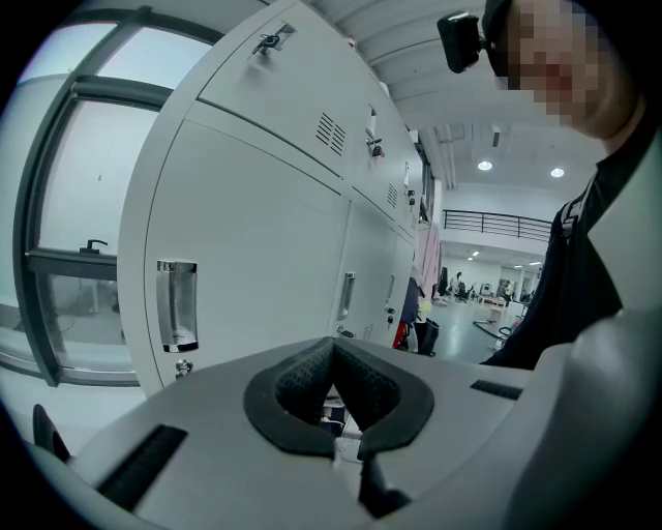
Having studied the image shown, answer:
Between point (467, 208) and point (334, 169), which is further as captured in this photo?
point (467, 208)

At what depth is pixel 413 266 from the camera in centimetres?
123.0

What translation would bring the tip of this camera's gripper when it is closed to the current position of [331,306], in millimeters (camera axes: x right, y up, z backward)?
(-7, -35, -203)

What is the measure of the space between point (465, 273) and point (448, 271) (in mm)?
635

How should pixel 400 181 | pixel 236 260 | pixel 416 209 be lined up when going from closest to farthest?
pixel 236 260, pixel 400 181, pixel 416 209

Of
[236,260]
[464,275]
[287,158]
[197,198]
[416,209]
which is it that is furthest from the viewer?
[464,275]

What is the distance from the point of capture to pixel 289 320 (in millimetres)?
239

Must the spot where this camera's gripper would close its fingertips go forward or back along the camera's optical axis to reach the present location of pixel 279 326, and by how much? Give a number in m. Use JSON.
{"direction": "forward", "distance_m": 0.117}

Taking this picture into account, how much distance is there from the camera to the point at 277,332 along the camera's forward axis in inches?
8.89

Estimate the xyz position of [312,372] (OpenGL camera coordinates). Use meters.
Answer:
(-0.011, -0.063, -0.080)

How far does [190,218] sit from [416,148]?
92.6 cm

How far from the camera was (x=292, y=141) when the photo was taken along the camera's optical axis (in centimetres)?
18.9

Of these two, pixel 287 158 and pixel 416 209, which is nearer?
pixel 287 158

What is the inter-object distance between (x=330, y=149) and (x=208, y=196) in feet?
0.707

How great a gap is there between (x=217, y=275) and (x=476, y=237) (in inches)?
241.75

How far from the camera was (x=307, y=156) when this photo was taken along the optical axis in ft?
0.703

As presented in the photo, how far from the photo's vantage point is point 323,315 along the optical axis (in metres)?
0.298

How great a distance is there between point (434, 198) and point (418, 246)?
4.275 metres

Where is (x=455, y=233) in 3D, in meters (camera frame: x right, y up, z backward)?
(4.087, 1.000, -4.295)

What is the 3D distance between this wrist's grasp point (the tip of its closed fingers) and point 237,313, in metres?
0.143

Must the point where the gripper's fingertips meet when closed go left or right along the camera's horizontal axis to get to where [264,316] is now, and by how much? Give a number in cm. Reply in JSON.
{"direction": "left", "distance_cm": 10.3}

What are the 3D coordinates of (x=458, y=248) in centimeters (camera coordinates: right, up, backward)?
(441.1, 51.5, -451.8)

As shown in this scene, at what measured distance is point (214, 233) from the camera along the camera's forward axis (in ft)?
0.478

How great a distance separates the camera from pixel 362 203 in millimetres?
338

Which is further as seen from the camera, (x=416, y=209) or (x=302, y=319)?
(x=416, y=209)

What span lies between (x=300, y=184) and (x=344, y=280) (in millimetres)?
204

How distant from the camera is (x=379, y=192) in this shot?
1.272 feet
